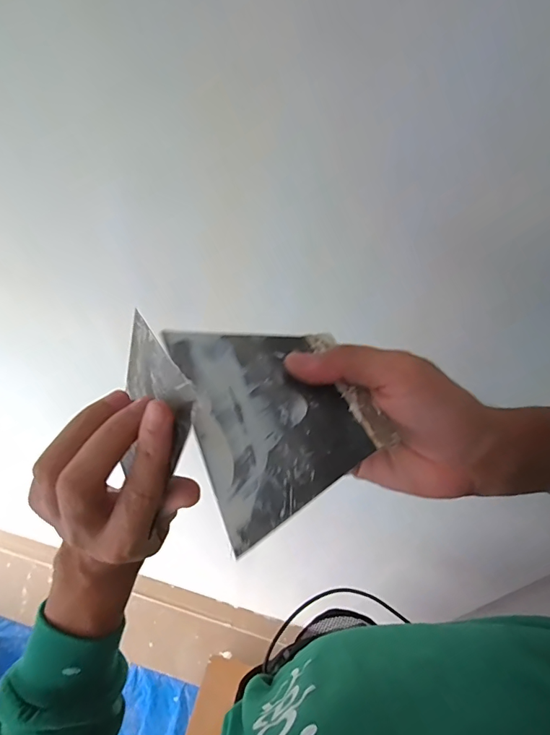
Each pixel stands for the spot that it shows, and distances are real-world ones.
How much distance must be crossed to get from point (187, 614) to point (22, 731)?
4.880ft

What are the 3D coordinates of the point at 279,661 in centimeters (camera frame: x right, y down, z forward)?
(0.7, 43.3, 59.4)

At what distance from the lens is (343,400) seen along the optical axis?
0.240 m

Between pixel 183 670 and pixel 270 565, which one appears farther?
pixel 183 670

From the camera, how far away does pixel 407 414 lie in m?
0.226

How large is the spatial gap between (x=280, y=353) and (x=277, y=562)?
1143 millimetres

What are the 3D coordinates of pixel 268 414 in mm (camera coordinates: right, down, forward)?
(-3, 26, 229)

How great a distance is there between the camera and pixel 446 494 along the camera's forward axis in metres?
0.250

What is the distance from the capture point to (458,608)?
91.4 centimetres

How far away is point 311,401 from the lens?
23.7cm

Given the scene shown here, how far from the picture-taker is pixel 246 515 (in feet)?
0.616

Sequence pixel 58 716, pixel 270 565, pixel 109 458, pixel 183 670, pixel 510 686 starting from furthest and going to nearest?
1. pixel 183 670
2. pixel 270 565
3. pixel 58 716
4. pixel 510 686
5. pixel 109 458

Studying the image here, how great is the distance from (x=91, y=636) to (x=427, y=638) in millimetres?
260

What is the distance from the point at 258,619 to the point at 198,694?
1.075 feet

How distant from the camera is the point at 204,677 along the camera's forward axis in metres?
1.432

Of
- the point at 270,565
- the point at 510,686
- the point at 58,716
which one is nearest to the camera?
the point at 510,686

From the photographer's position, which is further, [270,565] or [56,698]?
[270,565]

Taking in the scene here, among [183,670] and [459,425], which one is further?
[183,670]

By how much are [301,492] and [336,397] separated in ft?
0.207

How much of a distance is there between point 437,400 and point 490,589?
0.871m

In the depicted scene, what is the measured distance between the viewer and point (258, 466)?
0.207 metres

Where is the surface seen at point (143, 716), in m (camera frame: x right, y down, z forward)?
(-0.458, 1.223, 1.397)

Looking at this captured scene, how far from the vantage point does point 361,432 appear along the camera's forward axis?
8.89 inches
